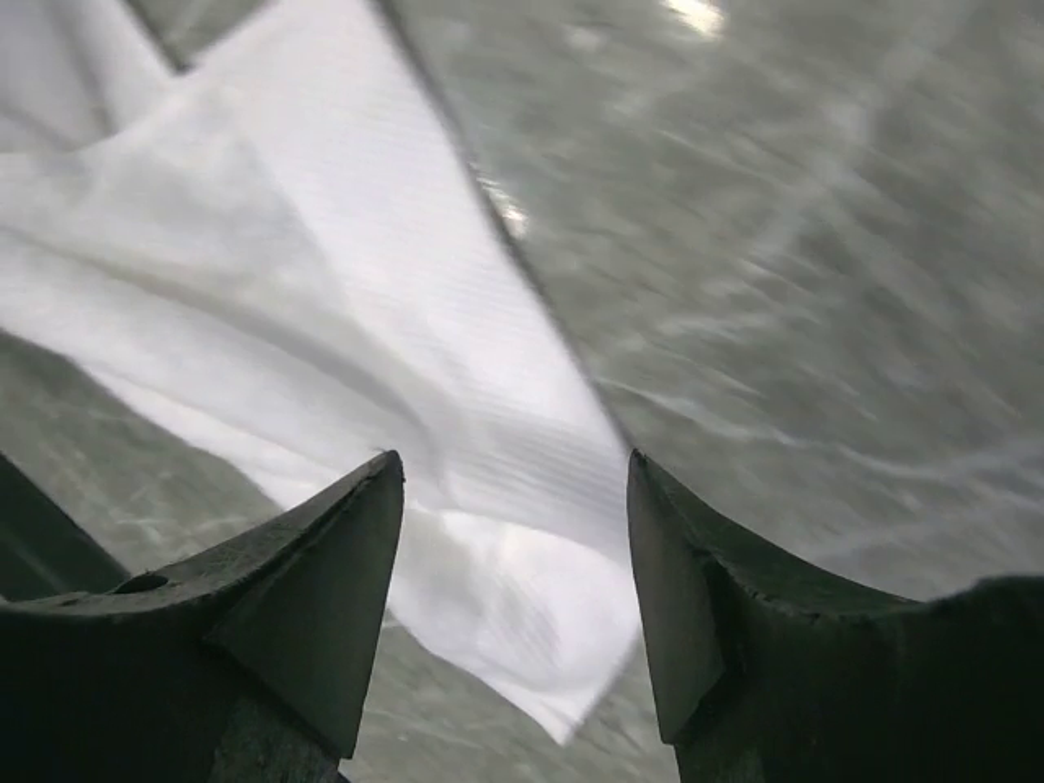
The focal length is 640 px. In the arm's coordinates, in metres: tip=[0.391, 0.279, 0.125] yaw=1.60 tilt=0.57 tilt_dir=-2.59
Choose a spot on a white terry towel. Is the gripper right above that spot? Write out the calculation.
White terry towel: at (252, 237)
Where the gripper would land: (610, 332)
Gap right in the image ≈ -0.161 m
Gap up in the image ≈ 0.029 m
Image right, in the arm's axes = (cos(yaw), sin(yaw)) = (cos(1.60), sin(1.60)) = (-0.029, 1.000)
Image up, in the arm's axes = (-sin(yaw), cos(yaw)) = (-1.000, -0.029)
Move = gap right × image right + gap up × image up = -0.161 × (-0.029, 1.000) + 0.029 × (-1.000, -0.029) = (-0.024, -0.162) m
New position = tip + move = (0.391, 0.279) + (-0.024, -0.162) = (0.367, 0.117) m
Distance to move = √((-0.024)² + (-0.162)²) = 0.164 m
Lined up (within 0.02 m)? 0.164 ≥ 0.02, so no
